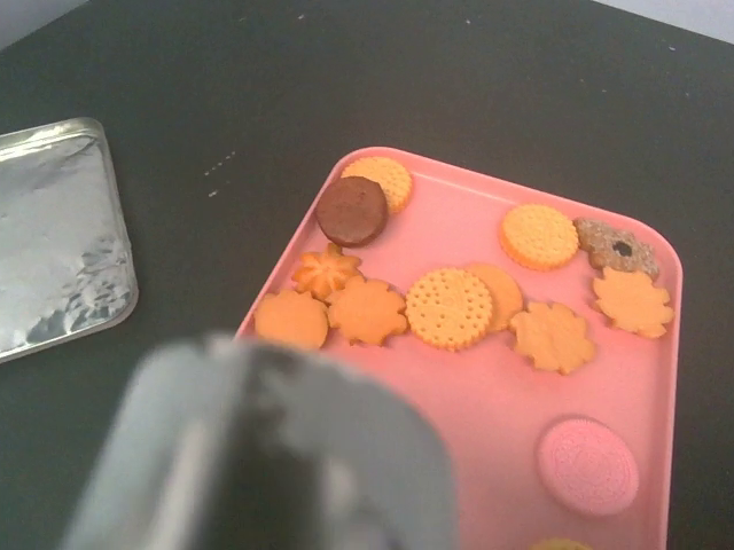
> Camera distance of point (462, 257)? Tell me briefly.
Its depth is about 31.3 centimeters.
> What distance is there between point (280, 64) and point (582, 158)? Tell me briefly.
It comes to 25.1 centimeters.
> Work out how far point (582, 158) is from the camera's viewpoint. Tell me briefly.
About 37.2 centimeters.
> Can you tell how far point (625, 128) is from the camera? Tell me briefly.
39.2 centimeters from the camera.
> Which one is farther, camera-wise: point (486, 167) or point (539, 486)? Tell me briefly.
Probably point (486, 167).
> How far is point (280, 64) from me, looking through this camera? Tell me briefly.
Around 41.7 centimeters.
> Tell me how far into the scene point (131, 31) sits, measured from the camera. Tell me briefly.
Approximately 43.7 centimeters.
